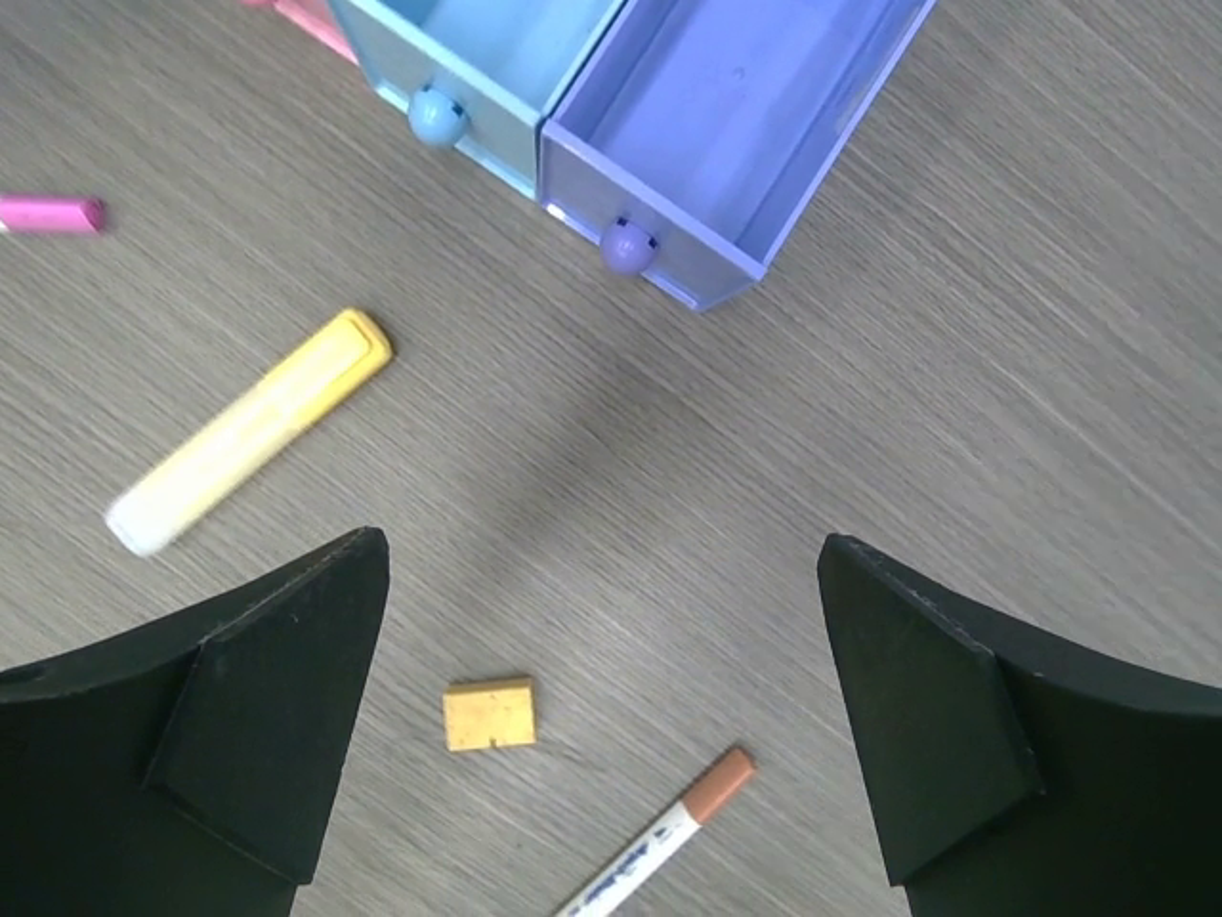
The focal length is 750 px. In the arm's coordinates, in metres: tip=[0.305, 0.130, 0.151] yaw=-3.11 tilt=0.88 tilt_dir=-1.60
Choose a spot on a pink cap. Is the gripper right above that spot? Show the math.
Pink cap: pixel (23, 214)
Where the gripper would land: (580, 506)
Error right in the picture ≈ -0.197 m
Error up in the picture ≈ 0.102 m
Picture right, in the arm's axes = (cos(yaw), sin(yaw)) = (cos(-3.11), sin(-3.11)) = (-1.000, -0.032)
Picture up, in the arm's axes = (-sin(yaw), cos(yaw)) = (0.032, -1.000)
Move = error right × picture right + error up × picture up = -0.197 × (-1.000, -0.032) + 0.102 × (0.032, -1.000) = (0.200, -0.096) m
Target = tip + move = (0.305, 0.130) + (0.200, -0.096) = (0.505, 0.034) m
Distance to move = √(0.200² + (-0.096)²) = 0.222 m
Lined up (within 0.02 m)? 0.222 ≥ 0.02, so no
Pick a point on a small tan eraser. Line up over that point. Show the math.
Small tan eraser: pixel (489, 715)
Where the gripper would land: (580, 506)
Error right in the picture ≈ -0.033 m
Error up in the picture ≈ -0.077 m
Picture right, in the arm's axes = (cos(yaw), sin(yaw)) = (cos(-3.11), sin(-3.11)) = (-1.000, -0.032)
Picture up, in the arm's axes = (-sin(yaw), cos(yaw)) = (0.032, -1.000)
Move = error right × picture right + error up × picture up = -0.033 × (-1.000, -0.032) + (-0.077) × (0.032, -1.000) = (0.031, 0.078) m
Target = tip + move = (0.305, 0.130) + (0.031, 0.078) = (0.336, 0.208) m
Distance to move = √(0.031² + 0.078²) = 0.084 m
Lined up already (within 0.02 m)? 0.084 ≥ 0.02, so no
